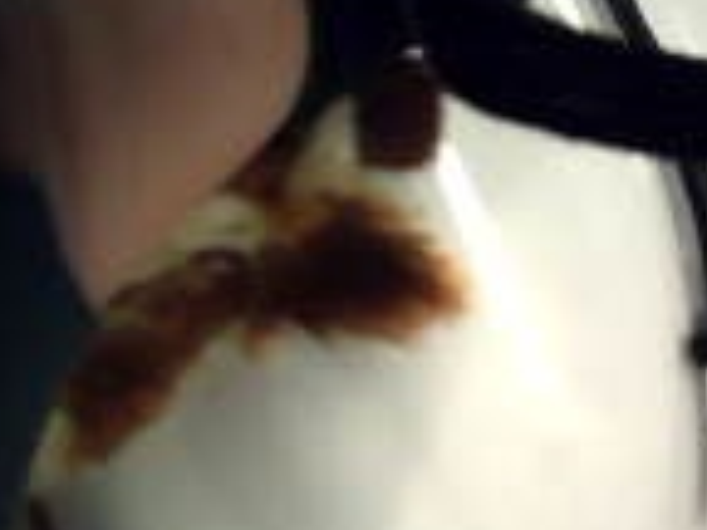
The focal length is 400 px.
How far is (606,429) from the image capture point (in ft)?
0.230

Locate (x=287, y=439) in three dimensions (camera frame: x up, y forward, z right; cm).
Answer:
(-3.2, 7.3, -1.4)

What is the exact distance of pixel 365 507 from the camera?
0.227ft

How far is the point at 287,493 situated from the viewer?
0.071 meters

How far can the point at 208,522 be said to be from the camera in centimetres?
7.1

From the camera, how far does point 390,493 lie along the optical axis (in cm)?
7.0

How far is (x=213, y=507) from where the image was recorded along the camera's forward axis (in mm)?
71

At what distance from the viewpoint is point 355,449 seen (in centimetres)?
7.2

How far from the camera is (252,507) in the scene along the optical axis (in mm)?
70

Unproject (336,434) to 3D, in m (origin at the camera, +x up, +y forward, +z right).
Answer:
(-0.032, 0.073, -0.004)

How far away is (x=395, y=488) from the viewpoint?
70 mm

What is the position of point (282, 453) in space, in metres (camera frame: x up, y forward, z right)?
(-0.035, 0.072, -0.015)
